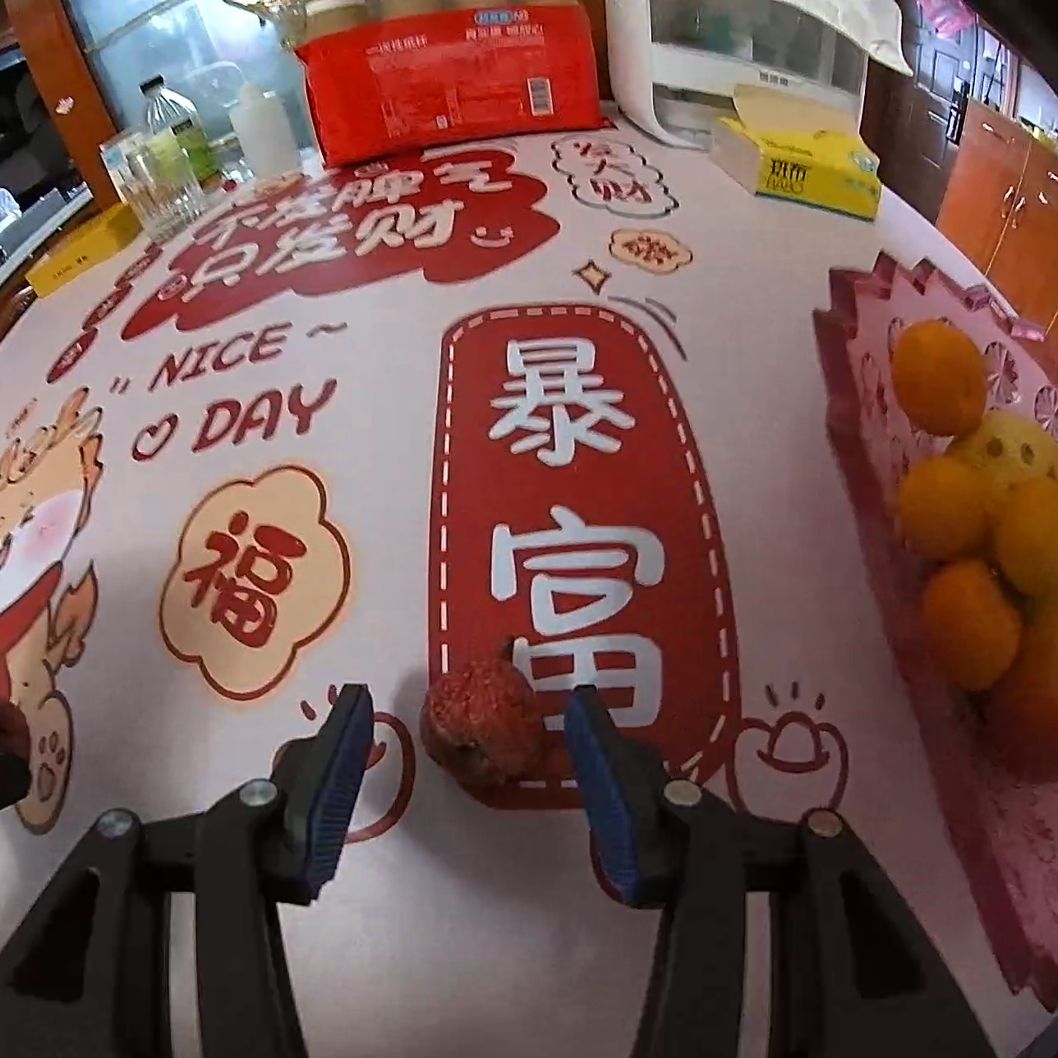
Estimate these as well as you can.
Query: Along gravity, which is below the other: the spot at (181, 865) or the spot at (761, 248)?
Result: spot at (761, 248)
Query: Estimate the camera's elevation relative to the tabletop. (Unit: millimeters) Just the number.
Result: 139
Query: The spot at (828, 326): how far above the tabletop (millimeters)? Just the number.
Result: 70
